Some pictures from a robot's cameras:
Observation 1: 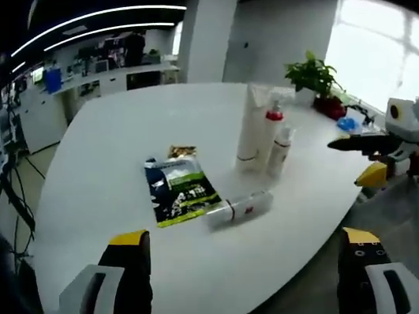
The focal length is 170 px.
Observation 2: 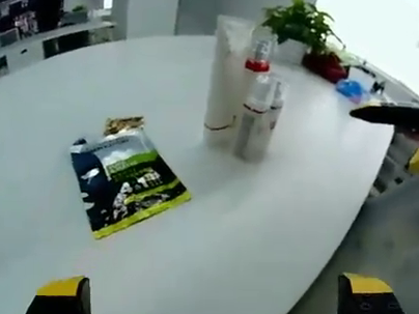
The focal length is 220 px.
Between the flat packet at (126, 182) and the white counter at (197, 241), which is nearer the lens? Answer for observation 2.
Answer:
The white counter, it seems.
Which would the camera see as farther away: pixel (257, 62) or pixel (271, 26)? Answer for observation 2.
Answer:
It's pixel (271, 26).
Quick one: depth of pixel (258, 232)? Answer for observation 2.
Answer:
That's 224 millimeters.
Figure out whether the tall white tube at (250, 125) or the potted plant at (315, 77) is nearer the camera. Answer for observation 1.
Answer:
The tall white tube is the nearer one.
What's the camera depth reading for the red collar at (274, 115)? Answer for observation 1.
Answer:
It's 302 millimeters away.
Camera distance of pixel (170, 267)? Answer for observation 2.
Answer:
Estimated at 180 millimeters.
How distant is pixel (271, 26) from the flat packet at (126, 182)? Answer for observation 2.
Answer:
~1032 millimeters
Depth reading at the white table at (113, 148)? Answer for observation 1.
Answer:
I'd estimate 399 millimeters.
